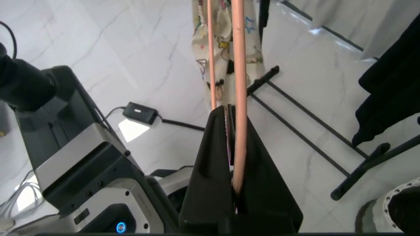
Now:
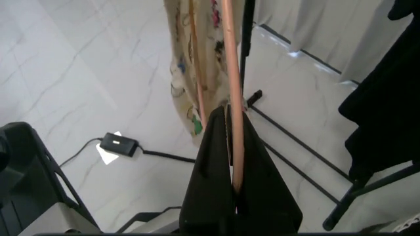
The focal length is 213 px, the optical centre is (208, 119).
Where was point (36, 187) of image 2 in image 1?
[78, 113]
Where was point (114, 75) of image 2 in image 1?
[136, 50]
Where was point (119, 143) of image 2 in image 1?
[140, 111]
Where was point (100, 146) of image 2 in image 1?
[123, 114]
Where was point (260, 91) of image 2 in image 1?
[277, 67]
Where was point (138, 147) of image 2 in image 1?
[158, 116]
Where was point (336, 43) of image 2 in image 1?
[360, 18]
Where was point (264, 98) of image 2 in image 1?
[281, 74]
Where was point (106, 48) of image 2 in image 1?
[129, 25]
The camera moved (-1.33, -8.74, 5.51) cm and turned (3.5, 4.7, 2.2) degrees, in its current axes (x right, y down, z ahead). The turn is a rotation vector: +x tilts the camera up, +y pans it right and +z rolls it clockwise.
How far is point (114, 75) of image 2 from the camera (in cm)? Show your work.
Same point in image 1: (136, 50)
Lens distortion: small
Corrected for the turn = (136, 50) rotated by (-3.5, -4.7, -2.2) degrees = (115, 65)
Disparity in y = 65 - 75 = -10 px
Pixels from centre = 65 - 119 = -54 px
Depth = (focal length × move down - pixels from centre × move ahead) / disparity = (213 × (-8.74) - (-54) × 5.51) / (-10) = (-1861.62 - (-297.54)) / (-10) = -1564.08 / (-10) = 156.4 cm
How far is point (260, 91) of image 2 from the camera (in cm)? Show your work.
Same point in image 1: (277, 67)
Lens distortion: small
Corrected for the turn = (277, 67) rotated by (-3.5, -4.7, -2.2) degrees = (256, 79)
Disparity in y = 79 - 91 = -12 px
Pixels from centre = 79 - 119 = -40 px
Depth = (focal length × move down - pixels from centre × move ahead) / disparity = (213 × (-8.74) - (-40) × 5.51) / (-12) = (-1861.62 - (-220.4)) / (-12) = -1641.22 / (-12) = 136.8 cm
